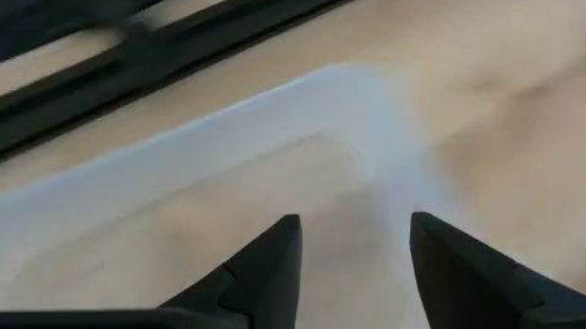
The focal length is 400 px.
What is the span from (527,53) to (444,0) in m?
0.06

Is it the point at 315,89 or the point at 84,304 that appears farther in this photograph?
the point at 315,89

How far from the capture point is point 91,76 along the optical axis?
0.20 meters

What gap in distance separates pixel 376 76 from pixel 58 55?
16.6 centimetres

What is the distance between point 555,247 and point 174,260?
21.1 cm

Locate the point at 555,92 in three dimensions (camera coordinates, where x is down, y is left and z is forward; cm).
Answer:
(-4.6, -16.8, 24.4)

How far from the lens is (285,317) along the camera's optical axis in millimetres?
82

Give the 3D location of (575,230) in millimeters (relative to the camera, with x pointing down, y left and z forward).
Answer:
(39, -168, 226)

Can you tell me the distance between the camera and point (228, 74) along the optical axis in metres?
0.22

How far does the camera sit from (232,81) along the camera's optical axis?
22.1cm

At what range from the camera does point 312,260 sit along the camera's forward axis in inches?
8.13

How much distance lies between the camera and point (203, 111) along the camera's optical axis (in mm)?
216

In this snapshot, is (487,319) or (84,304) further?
(84,304)

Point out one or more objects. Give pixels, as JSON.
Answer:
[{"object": "clear tray", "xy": [289, 121]}]

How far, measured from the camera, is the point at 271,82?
0.734ft

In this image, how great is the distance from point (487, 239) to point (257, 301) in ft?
0.64

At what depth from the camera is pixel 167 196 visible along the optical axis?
0.20 metres

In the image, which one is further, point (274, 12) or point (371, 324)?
point (274, 12)
